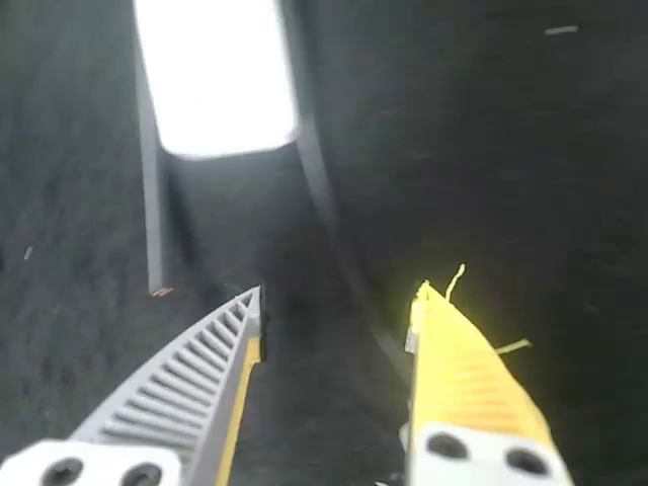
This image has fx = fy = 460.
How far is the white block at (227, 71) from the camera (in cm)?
12.4
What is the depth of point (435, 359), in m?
0.097
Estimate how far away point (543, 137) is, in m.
0.139
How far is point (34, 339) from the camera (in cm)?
13.6
